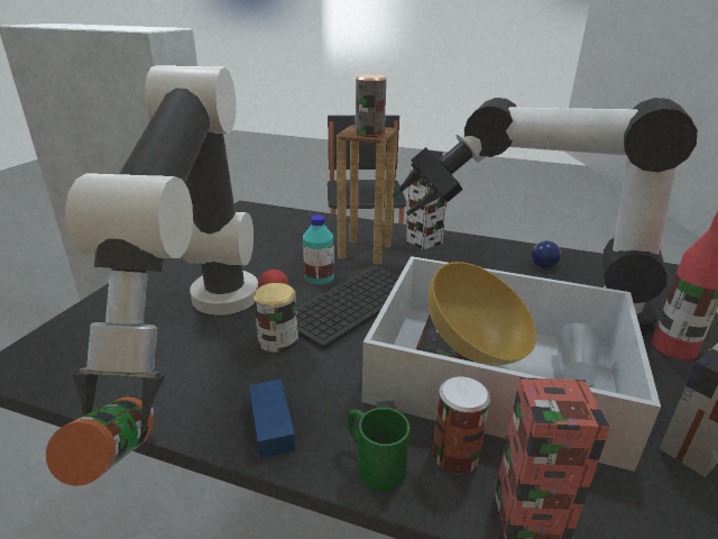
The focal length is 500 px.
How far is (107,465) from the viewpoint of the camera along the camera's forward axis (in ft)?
1.813

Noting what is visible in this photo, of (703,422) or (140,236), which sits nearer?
(140,236)

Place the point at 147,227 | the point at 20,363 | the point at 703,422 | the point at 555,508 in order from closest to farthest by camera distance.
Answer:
the point at 555,508, the point at 147,227, the point at 703,422, the point at 20,363

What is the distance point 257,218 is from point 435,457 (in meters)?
0.964

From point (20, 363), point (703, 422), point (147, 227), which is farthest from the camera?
point (20, 363)

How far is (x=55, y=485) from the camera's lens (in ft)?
5.461

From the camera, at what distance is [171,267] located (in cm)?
118.9

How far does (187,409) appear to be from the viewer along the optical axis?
0.782 meters

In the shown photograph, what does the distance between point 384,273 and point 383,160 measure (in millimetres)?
255

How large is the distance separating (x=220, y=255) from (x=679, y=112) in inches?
32.45

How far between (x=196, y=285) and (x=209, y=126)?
1.201 feet

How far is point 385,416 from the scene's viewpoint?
67.6cm

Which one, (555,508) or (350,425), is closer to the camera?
(555,508)

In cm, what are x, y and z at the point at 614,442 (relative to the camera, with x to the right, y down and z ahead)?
(34.9, 23.7, 67.9)

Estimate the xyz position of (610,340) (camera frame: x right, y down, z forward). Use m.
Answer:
(0.470, 0.133, 0.926)

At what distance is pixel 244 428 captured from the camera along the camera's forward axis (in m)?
0.749

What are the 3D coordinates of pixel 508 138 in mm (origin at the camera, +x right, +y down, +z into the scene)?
(303, -265, 1006)

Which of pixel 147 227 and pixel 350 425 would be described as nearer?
pixel 147 227

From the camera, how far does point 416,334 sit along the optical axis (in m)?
0.961

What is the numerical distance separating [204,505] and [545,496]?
1370 millimetres

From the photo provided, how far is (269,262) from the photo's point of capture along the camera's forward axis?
48.06 inches

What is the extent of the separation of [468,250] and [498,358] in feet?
1.931

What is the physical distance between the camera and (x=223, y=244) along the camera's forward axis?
3.123 feet
